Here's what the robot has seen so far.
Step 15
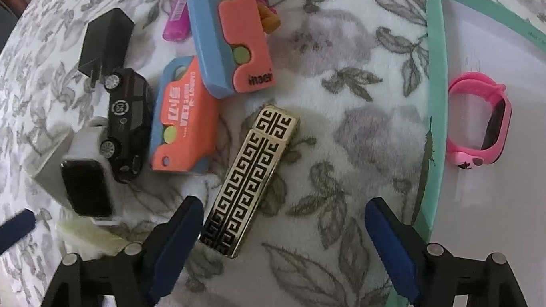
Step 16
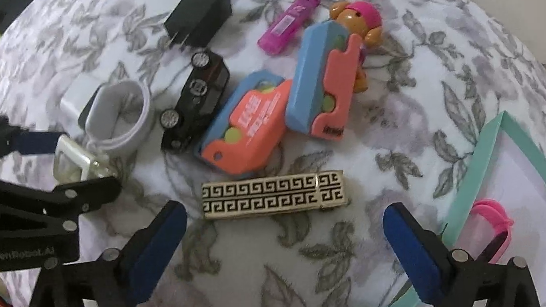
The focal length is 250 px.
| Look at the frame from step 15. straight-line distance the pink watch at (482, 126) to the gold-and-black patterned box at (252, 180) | 6 inches |
